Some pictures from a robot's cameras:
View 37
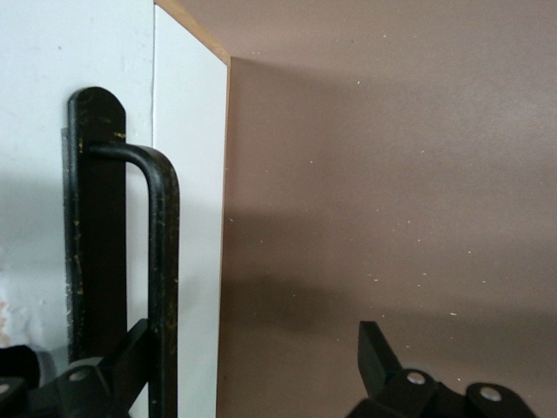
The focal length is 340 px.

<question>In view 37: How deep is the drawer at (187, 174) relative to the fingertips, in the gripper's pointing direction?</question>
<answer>2.4 in</answer>
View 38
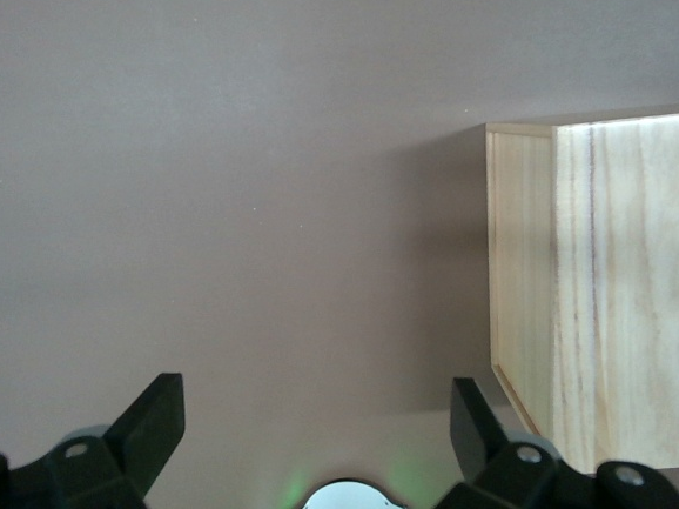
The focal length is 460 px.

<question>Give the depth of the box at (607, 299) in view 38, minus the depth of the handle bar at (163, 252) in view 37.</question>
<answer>11.1 in</answer>
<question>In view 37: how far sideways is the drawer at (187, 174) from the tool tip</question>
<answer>Left 2.0 in</answer>
